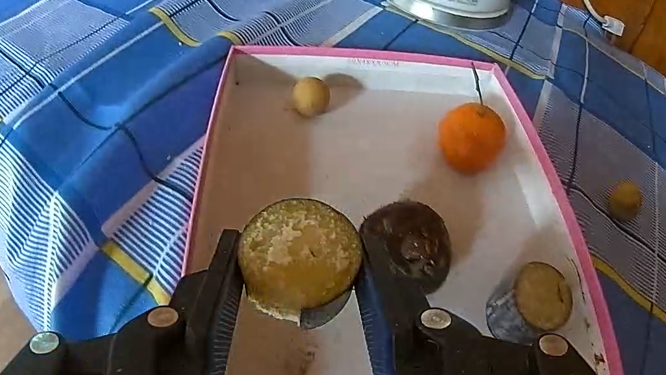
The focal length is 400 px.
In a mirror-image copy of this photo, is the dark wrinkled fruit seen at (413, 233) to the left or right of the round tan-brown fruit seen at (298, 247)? Left.
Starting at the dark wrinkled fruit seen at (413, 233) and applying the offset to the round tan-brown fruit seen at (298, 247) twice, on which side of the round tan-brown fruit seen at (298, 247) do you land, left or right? Left.
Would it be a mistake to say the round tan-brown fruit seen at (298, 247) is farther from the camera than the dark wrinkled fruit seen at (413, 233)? Yes.
